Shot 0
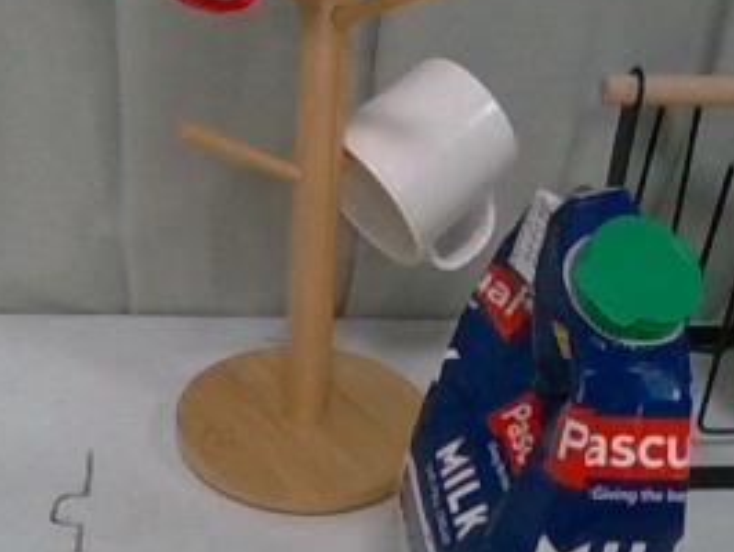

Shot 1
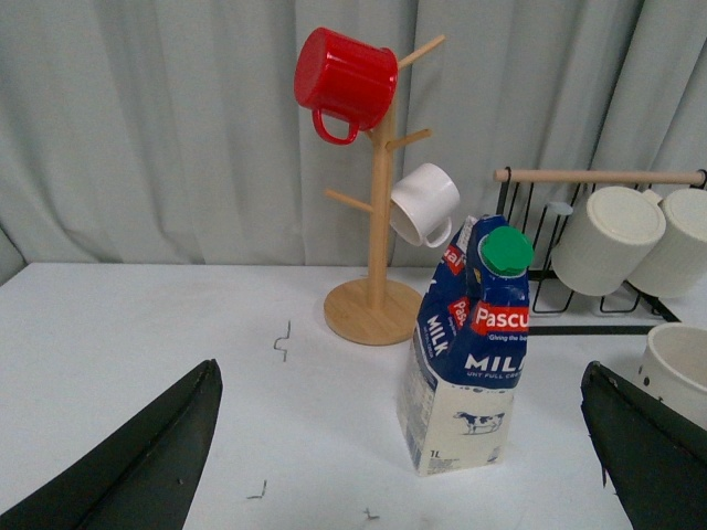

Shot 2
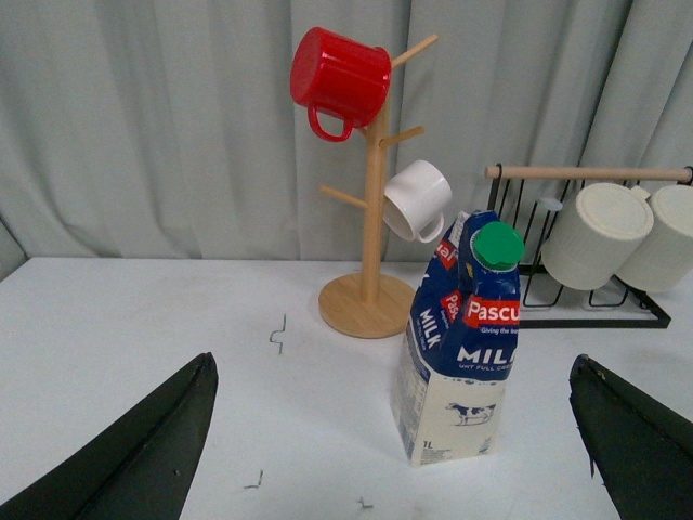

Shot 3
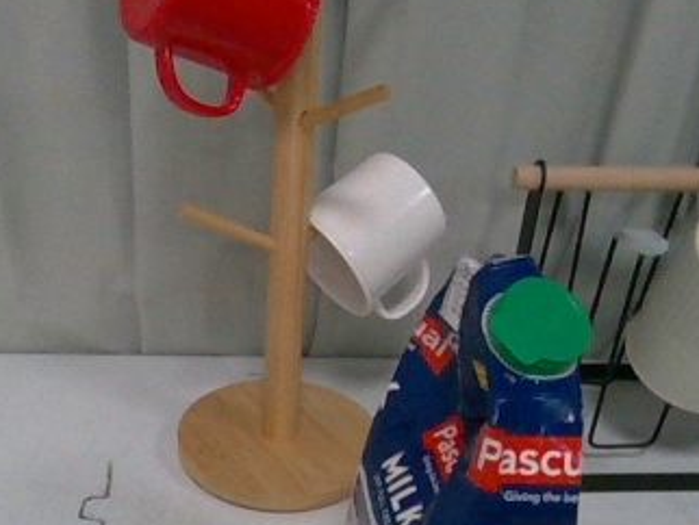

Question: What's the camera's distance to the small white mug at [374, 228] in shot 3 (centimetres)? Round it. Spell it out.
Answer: Forty-nine centimetres.

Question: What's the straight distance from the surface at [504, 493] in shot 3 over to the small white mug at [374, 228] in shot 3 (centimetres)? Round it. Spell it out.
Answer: Twenty-three centimetres.

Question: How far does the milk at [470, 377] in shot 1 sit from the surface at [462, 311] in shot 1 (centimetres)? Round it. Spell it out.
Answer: Five centimetres.

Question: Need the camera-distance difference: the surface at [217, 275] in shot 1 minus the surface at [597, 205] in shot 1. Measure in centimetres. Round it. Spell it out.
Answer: Eighteen centimetres.

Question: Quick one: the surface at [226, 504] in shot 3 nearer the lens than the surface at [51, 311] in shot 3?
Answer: Yes.

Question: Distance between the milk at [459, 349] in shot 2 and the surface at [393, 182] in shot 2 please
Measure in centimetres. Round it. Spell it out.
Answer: Twenty-five centimetres.

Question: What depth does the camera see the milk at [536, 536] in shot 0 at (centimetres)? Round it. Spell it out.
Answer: Twenty-nine centimetres.

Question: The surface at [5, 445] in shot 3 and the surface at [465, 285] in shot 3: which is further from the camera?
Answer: The surface at [5, 445] in shot 3.

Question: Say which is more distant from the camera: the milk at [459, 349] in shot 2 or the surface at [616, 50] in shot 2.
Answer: The surface at [616, 50] in shot 2.

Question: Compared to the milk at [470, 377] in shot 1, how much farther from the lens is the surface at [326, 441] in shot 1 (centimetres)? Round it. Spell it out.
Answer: Ten centimetres.

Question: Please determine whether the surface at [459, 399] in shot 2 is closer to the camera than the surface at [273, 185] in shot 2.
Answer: Yes.

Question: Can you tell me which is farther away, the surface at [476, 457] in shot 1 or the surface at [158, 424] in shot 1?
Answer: The surface at [476, 457] in shot 1.

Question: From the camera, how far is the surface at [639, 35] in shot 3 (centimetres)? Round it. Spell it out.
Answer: Fifty-four centimetres.

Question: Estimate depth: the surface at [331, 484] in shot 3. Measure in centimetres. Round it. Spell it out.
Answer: Fifty centimetres.

